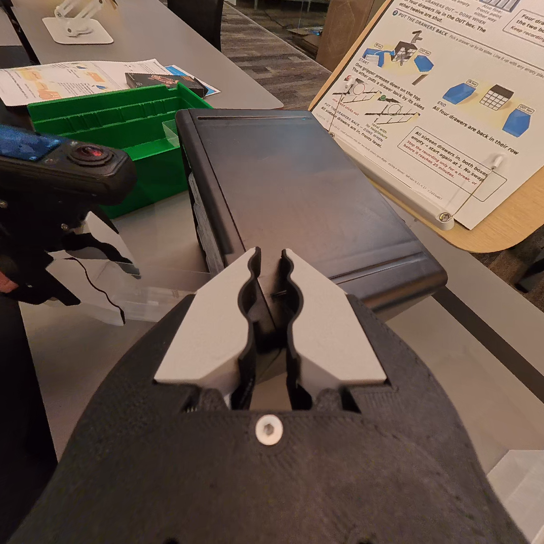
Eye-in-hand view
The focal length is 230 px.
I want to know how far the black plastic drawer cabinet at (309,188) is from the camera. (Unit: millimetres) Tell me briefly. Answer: Depth: 201 mm.
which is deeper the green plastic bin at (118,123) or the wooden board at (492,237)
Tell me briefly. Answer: The green plastic bin, by depth.
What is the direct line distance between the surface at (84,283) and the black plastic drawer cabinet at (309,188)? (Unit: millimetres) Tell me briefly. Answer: Somewhere around 223 mm.
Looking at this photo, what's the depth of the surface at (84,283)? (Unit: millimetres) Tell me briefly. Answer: Depth: 211 mm.
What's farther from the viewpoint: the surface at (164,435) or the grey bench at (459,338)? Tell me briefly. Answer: the grey bench at (459,338)
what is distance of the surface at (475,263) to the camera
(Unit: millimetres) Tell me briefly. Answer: Looks like 502 mm.
